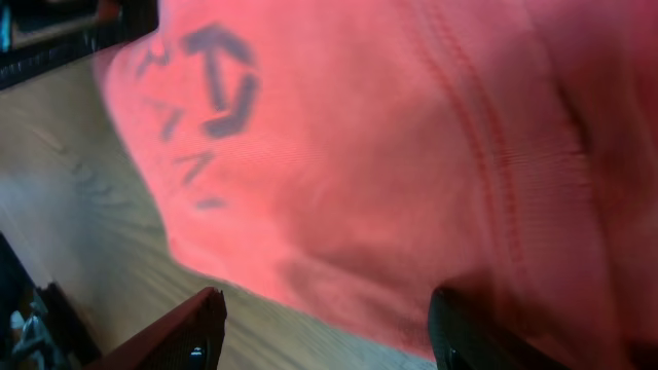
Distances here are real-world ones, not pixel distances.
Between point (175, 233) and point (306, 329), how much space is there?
107 millimetres

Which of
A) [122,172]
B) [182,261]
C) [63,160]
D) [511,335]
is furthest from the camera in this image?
[63,160]

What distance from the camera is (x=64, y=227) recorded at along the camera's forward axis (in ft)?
1.21

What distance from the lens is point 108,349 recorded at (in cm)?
34.2

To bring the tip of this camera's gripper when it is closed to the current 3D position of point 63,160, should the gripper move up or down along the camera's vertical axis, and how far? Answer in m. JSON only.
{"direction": "up", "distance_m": 0.058}

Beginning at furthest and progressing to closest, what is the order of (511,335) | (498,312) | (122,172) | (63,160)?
(63,160) → (122,172) → (498,312) → (511,335)

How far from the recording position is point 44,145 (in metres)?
0.37

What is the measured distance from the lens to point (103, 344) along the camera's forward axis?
34.8 cm

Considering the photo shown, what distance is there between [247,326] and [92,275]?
0.791ft

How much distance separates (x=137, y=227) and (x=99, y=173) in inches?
2.84

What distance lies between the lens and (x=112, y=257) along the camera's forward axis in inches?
11.82

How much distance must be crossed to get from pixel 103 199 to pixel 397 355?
0.927 ft

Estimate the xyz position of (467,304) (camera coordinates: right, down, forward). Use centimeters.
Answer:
(3.4, 2.9, 7.9)

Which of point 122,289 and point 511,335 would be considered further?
point 122,289

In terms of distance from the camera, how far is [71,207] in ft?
1.13

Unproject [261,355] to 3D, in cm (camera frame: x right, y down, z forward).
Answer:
(-3.7, 10.0, 19.3)

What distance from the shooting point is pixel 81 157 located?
0.31 metres

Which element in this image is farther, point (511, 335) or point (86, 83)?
point (86, 83)

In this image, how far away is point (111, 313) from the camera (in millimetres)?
322

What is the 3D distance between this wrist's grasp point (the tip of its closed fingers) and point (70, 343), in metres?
0.41

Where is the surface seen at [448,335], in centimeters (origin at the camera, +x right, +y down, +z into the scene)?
(3.0, 3.8, 8.2)

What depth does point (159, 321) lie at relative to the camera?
0.231 feet

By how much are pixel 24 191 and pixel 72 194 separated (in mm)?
183

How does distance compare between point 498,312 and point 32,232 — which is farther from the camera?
point 32,232

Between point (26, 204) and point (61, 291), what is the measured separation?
0.14 metres

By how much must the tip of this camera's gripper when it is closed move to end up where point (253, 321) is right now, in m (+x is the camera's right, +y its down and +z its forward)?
(-0.042, 0.045, 0.098)

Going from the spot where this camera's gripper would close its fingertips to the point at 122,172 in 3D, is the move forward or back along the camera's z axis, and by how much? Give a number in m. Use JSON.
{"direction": "forward", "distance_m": 0.168}
